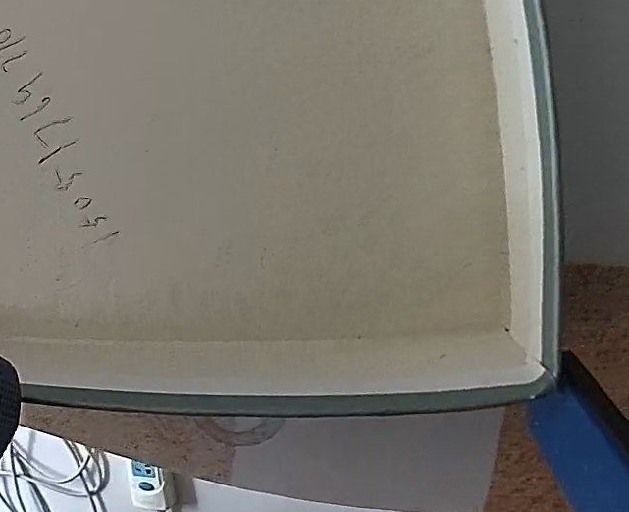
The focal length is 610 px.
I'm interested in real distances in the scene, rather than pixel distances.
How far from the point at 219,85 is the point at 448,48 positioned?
47mm

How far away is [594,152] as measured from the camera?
0.116 m

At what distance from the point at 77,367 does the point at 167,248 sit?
0.031m

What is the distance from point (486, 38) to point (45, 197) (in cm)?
10.0

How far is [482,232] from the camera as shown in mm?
115

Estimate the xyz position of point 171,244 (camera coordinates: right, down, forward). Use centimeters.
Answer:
(-3.0, -0.2, 12.3)

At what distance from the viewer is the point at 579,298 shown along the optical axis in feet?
0.393

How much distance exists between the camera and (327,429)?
14.1 cm

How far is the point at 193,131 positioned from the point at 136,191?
1.8 cm

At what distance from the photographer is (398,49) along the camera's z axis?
0.114 metres

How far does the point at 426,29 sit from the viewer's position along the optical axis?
112 mm

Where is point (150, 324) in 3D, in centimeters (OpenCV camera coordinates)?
(-3.5, 1.5, 12.5)

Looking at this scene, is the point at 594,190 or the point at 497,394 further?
the point at 594,190

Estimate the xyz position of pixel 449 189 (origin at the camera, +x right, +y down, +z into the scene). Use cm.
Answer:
(2.6, -1.3, 11.5)

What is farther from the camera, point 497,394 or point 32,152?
point 32,152

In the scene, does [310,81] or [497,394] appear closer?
[497,394]

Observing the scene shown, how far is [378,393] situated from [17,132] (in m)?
0.097

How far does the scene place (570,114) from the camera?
0.382ft

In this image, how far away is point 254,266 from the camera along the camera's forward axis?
0.121 m

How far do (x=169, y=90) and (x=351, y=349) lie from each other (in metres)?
0.064

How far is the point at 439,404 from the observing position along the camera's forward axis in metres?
0.096
